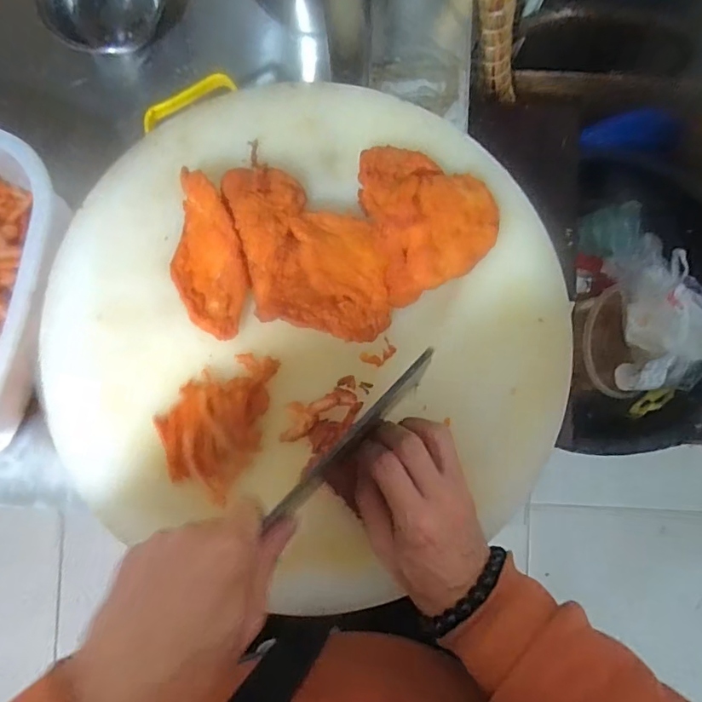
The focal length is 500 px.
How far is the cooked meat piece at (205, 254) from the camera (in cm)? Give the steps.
Edge pixels: (184, 168), (225, 340)
Real size ≈ 13.6 cm
Size in the image = √((225 − 184)² + (340 − 168)²) = 177 px
Depth = focal length × real size ÷ size in the image = 500 × 13.6 ÷ 177 = 38.4 cm
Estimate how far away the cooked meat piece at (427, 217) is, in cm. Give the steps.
Edge pixels: (399, 148), (399, 307)
Real size ≈ 12.1 cm
Size in the image = 307 − 148 = 159 px
Depth = focal length × real size ÷ size in the image = 500 × 12.1 ÷ 159 = 38.1 cm
